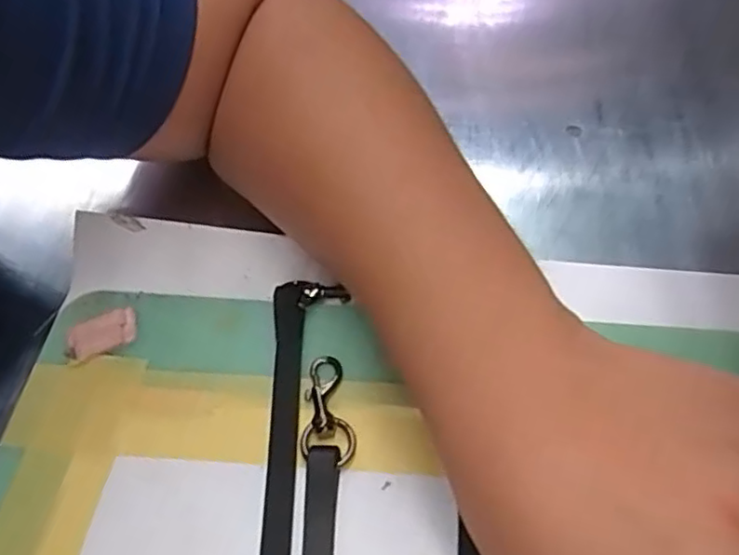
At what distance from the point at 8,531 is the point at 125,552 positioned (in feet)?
0.158

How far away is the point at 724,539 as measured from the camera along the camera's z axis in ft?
0.569

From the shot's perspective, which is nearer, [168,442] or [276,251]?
[168,442]

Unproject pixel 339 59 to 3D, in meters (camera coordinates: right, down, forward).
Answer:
(-0.014, -0.100, 0.289)

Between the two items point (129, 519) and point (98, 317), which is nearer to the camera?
point (129, 519)

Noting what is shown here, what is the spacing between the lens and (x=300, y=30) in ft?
0.985

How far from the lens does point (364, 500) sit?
261mm

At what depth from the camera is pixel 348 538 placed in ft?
0.828

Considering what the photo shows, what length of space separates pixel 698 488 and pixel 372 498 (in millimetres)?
127

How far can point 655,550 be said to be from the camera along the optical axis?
6.89 inches

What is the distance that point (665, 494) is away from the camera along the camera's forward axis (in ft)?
0.591

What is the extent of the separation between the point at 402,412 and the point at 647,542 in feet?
0.397

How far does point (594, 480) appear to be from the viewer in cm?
18.4

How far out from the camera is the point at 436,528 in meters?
0.253

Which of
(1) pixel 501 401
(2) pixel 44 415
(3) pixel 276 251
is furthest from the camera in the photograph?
(3) pixel 276 251

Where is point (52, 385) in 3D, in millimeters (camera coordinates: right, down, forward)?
(-147, 50, 294)

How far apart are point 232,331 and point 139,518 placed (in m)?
0.091

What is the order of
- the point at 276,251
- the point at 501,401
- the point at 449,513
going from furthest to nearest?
the point at 276,251 > the point at 449,513 > the point at 501,401

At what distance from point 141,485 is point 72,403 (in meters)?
0.054

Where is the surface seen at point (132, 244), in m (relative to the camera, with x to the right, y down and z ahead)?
(-0.125, -0.017, 0.333)

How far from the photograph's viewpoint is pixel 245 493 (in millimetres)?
264

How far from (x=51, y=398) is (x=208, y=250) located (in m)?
0.103
